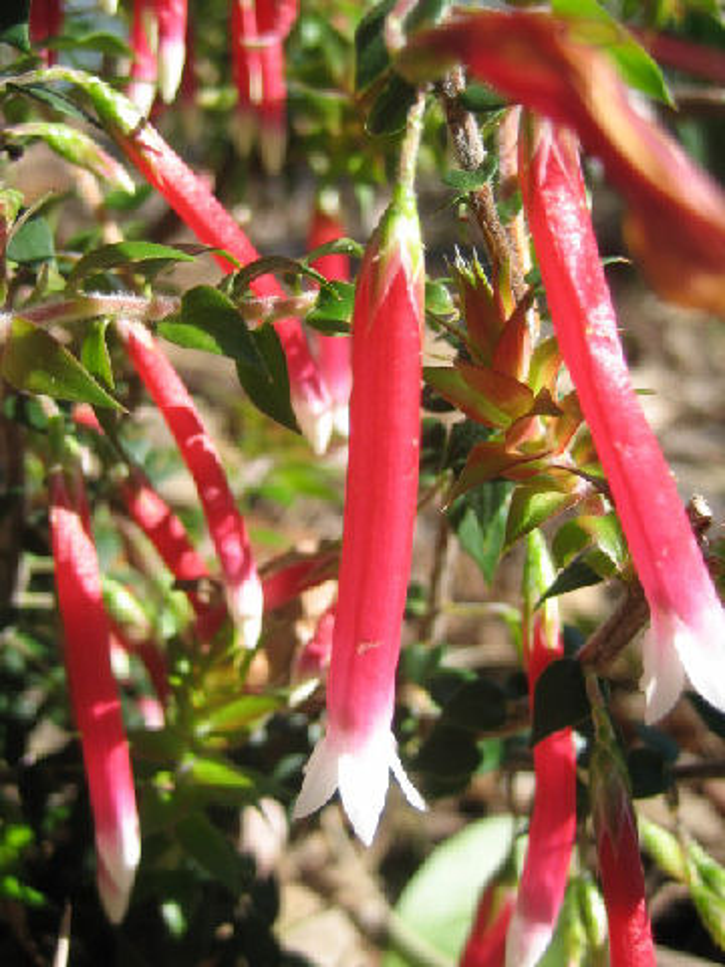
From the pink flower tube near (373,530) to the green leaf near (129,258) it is 2 centimetres.
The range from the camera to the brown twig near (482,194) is 7 centimetres.
